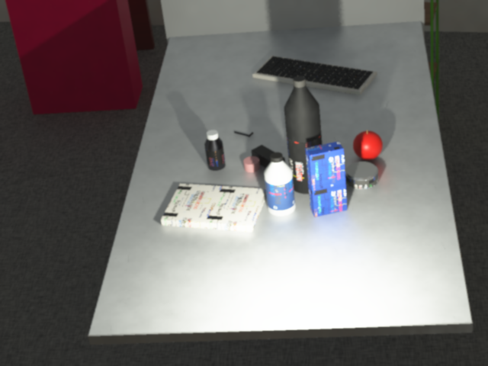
Question: What's the depth to the book at x=214, y=207? I need it in feet.
Answer: 8.7

Question: Give me the direct distance from the can at x=361, y=175 to the spot at x=197, y=156. I need it in feet.
Answer: 1.6

Question: The keyboard at x=316, y=75 to the bottle at x=279, y=186, how far? I need it in feet.
Answer: 2.3

Question: Is the bottle at x=279, y=186 further away from the camera than the keyboard at x=316, y=75?
Answer: no

Question: Let me check the distance from the spot at x=445, y=146 to the book at x=214, y=207. I need it in feet.
Answer: 5.8

Question: Could you figure out which of the spot at x=445, y=146 and the can at x=361, y=175 is farther away?
Answer: spot at x=445, y=146

Question: Can you tell how far the spot at x=197, y=156 is from the camera? I need it in feet.
Answer: 9.5

